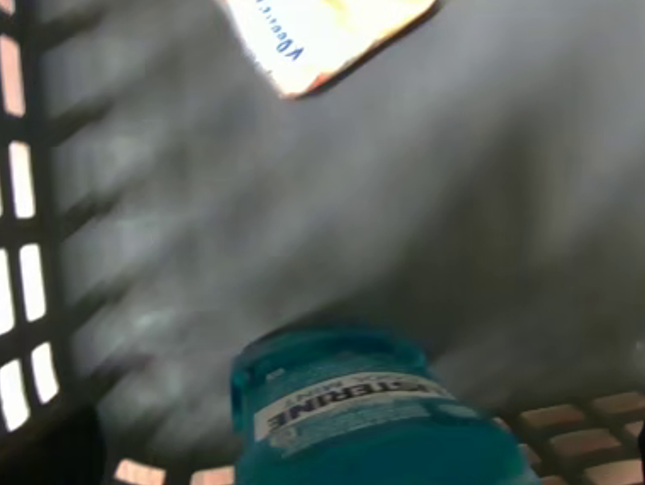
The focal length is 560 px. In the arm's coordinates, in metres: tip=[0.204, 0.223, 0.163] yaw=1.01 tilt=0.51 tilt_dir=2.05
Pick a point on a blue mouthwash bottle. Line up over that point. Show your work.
Blue mouthwash bottle: pixel (376, 465)
Spot straight below the gripper: (271, 310)
Offset right in the picture ≈ 0.007 m
Offset up in the picture ≈ -0.013 m
Picture right, in the arm's axes = (cos(yaw), sin(yaw)) = (cos(1.01), sin(1.01)) = (0.532, 0.847)
Picture up, in the arm's axes = (-sin(yaw), cos(yaw)) = (-0.847, 0.532)
Move = offset right * picture right + offset up * picture up = 0.007 * (0.532, 0.847) + (-0.013) * (-0.847, 0.532) = (0.015, -0.001) m
New position = tip + move = (0.204, 0.223) + (0.015, -0.001) = (0.219, 0.222) m
Length of the move = sqrt(0.015^2 + (-0.001)^2) = 0.015 m
Lined up before the move (within 0.02 m)? 0.015 < 0.02, so yes
